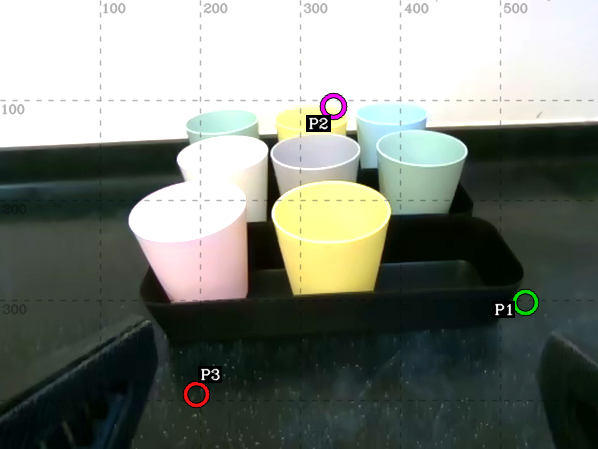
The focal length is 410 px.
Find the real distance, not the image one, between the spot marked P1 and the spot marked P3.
The distance is about 247 millimeters.
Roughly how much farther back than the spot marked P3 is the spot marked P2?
by 204 millimeters
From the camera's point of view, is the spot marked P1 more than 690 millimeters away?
No.
